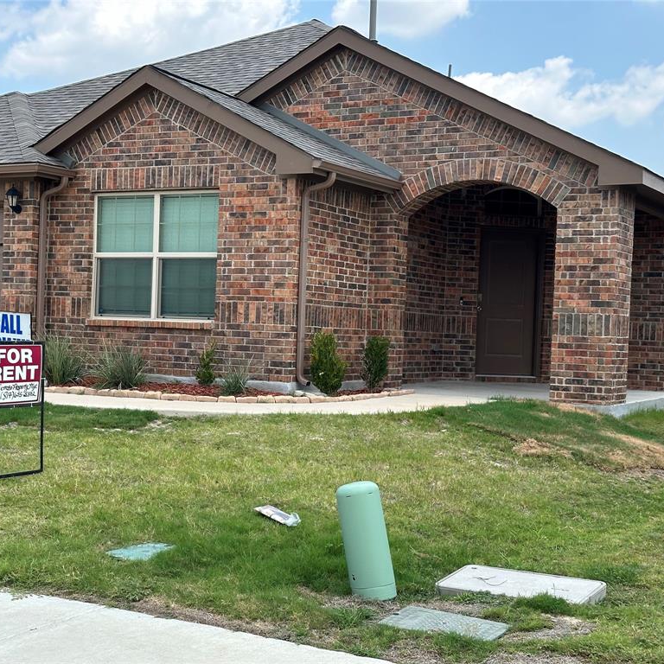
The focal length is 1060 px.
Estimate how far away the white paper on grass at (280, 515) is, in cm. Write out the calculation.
Edge pixels: (255, 508), (300, 522)
Actual size ≈ 34.3 cm
Size in pixels = √((300 − 255)² + (522 − 508)²) = 47 px
Depth = focal length × actual size / size in pixels = 1060 × 34.3 / 47 = 773.6 cm
